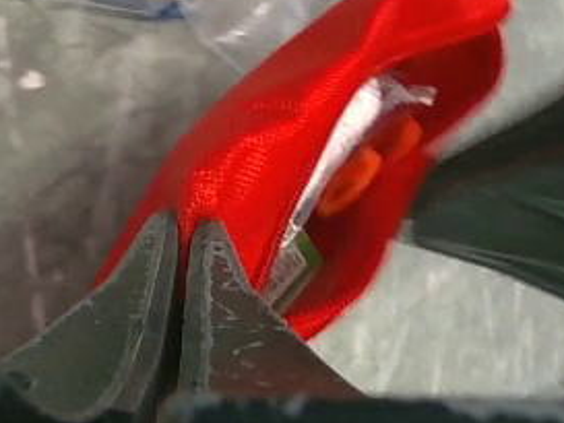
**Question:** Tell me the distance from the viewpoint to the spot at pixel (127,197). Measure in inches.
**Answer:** It's about 10.6 inches away.

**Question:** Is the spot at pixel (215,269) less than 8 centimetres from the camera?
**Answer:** no

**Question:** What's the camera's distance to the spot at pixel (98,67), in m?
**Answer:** I'd say 0.256 metres.

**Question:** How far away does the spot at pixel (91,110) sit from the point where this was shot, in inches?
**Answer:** Around 10.1 inches.

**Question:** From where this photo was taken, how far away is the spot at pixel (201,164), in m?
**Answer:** Its depth is about 0.154 metres.

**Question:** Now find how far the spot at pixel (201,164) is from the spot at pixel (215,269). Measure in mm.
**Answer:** Roughly 43 millimetres in a straight line.

